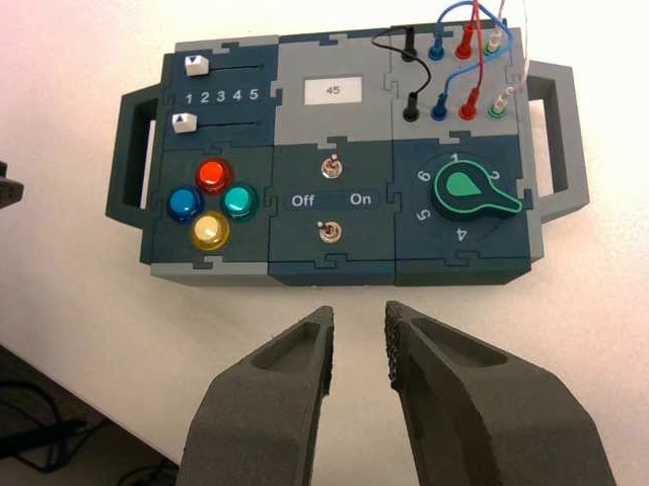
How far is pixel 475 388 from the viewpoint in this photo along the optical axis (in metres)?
0.078

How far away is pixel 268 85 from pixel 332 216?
134mm

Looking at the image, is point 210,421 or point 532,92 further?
point 532,92

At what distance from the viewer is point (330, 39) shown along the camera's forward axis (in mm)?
377

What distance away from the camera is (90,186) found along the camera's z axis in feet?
1.575

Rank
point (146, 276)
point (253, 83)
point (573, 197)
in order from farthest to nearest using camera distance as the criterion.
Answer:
point (146, 276), point (253, 83), point (573, 197)

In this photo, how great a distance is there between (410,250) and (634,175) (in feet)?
0.810

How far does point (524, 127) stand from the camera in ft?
1.082

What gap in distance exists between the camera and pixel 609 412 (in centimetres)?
35.6

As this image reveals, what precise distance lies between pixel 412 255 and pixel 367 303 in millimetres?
98

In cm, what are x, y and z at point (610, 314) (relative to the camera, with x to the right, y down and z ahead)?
(25.3, 6.3, 37.3)

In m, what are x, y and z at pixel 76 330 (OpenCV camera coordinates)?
(-0.255, 0.091, 0.445)

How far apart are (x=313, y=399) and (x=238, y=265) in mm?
275

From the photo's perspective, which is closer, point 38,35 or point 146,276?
point 146,276

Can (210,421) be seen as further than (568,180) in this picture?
No

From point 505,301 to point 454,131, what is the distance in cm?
16.2

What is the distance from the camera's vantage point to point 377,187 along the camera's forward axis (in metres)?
0.341

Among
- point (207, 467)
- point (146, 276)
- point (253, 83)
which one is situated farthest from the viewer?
point (146, 276)

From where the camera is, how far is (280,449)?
69 mm

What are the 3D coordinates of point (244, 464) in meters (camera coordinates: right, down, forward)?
(-0.013, 0.036, 0.069)

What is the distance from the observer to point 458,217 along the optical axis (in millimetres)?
312

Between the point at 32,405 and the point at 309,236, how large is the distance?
1297 millimetres

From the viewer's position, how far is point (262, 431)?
0.229 ft
